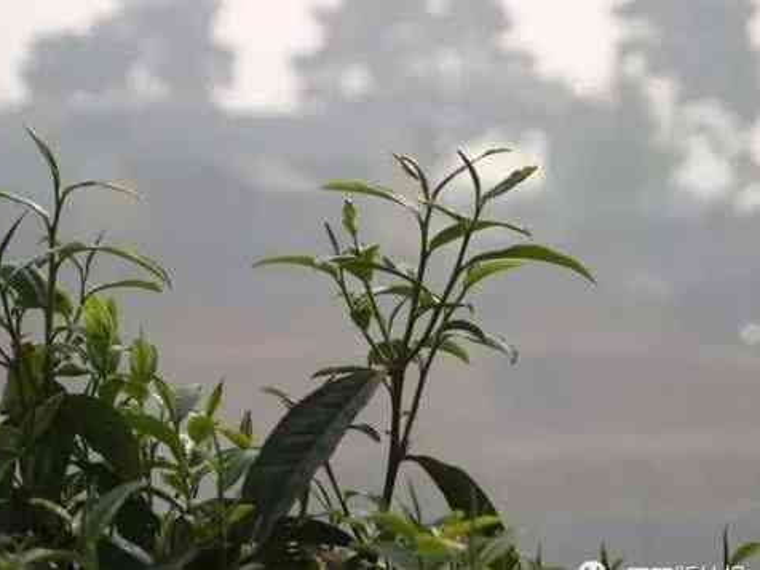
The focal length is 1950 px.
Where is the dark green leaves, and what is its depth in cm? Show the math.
Location: (304, 446)
Edges: (254, 537), (361, 371)
Size in pixels = √((361 − 254)² + (537 − 371)²) = 197 px
Actual size ≈ 10.0 cm
Distance = focal length × actual size ÷ size in pixels = 1950 × 10.0 ÷ 197 = 99.0 cm
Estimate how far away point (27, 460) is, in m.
1.03
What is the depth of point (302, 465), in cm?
97.2
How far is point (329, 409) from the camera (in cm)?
101.2
